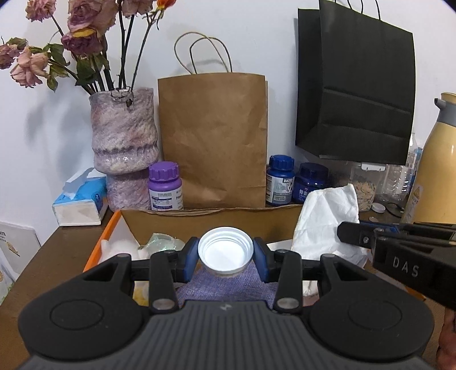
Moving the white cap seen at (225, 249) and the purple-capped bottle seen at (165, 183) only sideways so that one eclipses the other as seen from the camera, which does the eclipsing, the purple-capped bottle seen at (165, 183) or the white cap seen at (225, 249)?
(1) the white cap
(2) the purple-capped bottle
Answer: 1
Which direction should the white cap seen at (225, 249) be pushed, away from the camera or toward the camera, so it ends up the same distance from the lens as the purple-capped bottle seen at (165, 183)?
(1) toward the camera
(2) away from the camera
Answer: 2
